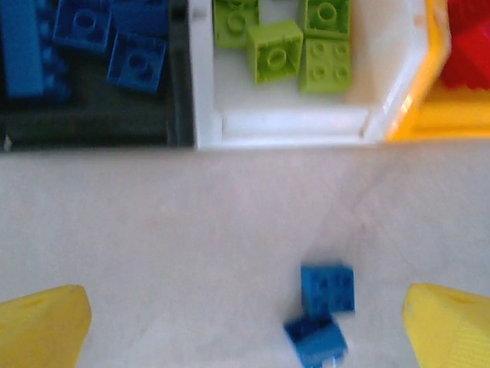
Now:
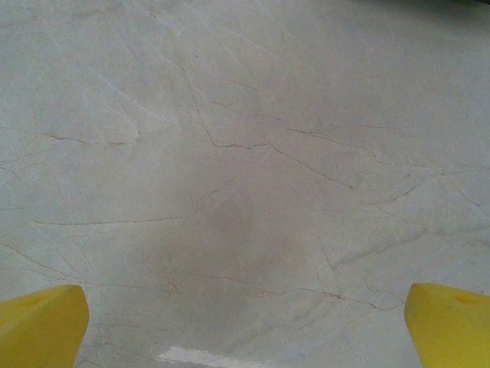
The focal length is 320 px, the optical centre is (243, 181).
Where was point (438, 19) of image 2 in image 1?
[136, 152]
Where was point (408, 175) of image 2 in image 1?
[138, 317]
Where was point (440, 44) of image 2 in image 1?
[144, 177]
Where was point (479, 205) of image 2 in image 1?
[211, 323]
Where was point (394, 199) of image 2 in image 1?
[129, 343]
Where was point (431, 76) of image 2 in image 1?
[141, 213]
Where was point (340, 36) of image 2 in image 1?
[39, 200]
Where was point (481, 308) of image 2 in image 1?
on the gripper
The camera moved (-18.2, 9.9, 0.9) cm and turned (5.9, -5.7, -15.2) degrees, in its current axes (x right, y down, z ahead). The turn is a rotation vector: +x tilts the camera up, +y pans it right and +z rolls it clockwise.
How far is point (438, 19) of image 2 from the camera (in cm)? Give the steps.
Same point in image 1: (136, 152)
Lens distortion: small
Corrected for the turn = (136, 152) rotated by (-5.9, 5.7, 15.2) degrees = (177, 163)
Disparity in x = 177 − 438 = -261 px
Pixels from centre = 177 − 243 = -66 px
Depth = (focal length × move right − pixels from centre × move ahead) ÷ disparity = (320 × (-18.2) − (-66) × 0.9) ÷ (-261) = (-5824 − (-59.4)) ÷ (-261) = -5764.6 ÷ (-261) = 22.1 cm
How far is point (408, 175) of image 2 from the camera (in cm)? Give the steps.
Same point in image 1: (138, 317)
Lens distortion: small
Corrected for the turn = (138, 317) rotated by (-5.9, 5.7, 15.2) degrees = (132, 323)
Disparity in x = 132 − 408 = -276 px
Pixels from centre = 132 − 243 = -111 px
Depth = (focal length × move right − pixels from centre × move ahead) ÷ disparity = (320 × (-18.2) − (-111) × 0.9) ÷ (-276) = (-5824 − (-99.9)) ÷ (-276) = -5724.1 ÷ (-276) = 20.7 cm
